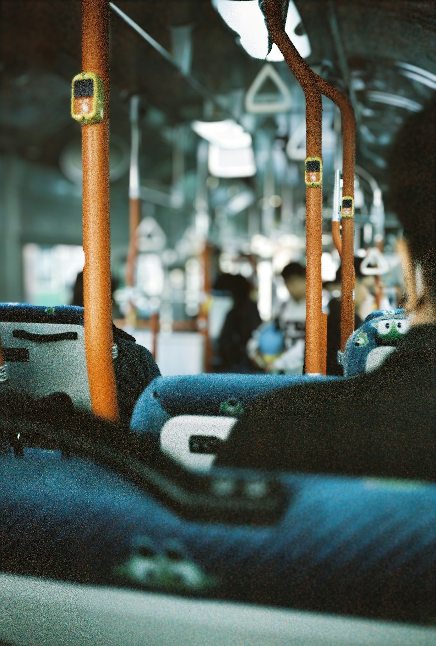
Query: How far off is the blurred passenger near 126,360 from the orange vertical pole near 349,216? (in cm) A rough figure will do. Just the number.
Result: 94
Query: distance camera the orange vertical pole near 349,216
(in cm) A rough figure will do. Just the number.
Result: 288
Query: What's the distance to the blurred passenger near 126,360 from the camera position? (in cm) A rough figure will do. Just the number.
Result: 260
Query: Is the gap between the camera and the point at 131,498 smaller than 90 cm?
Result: no
